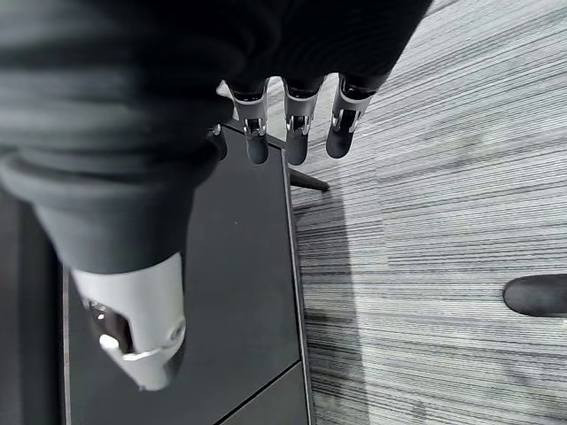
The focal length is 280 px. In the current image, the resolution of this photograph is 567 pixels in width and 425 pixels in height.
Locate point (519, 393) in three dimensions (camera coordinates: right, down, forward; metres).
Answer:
(0.419, 0.280, 0.465)

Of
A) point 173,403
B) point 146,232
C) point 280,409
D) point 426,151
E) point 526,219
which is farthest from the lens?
point 426,151

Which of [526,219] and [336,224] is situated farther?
[336,224]

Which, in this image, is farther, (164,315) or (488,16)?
(488,16)

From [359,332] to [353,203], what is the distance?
11.37 inches

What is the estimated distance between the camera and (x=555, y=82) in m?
0.436

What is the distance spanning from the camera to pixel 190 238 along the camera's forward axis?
0.303m

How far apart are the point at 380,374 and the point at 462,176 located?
0.431 meters

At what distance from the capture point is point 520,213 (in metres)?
0.464

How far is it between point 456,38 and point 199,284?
2.040 feet

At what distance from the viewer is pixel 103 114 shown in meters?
0.051

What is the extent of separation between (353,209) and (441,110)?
0.812 ft

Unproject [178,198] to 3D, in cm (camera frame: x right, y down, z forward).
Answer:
(-2.2, -0.7, 6.7)

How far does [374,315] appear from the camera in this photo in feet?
1.986

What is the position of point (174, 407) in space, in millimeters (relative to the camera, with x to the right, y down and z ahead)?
(-91, 173, 269)

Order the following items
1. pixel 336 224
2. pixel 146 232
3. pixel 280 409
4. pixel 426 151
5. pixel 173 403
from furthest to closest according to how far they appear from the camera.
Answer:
1. pixel 336 224
2. pixel 426 151
3. pixel 280 409
4. pixel 173 403
5. pixel 146 232

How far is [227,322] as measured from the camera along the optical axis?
0.331m

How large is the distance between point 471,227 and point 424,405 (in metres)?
0.356

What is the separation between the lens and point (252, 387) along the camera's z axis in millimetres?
352

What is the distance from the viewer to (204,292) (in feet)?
1.020

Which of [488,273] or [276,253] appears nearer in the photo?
[276,253]

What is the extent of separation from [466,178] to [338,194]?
0.791 feet

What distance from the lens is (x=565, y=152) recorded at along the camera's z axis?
1.411 feet
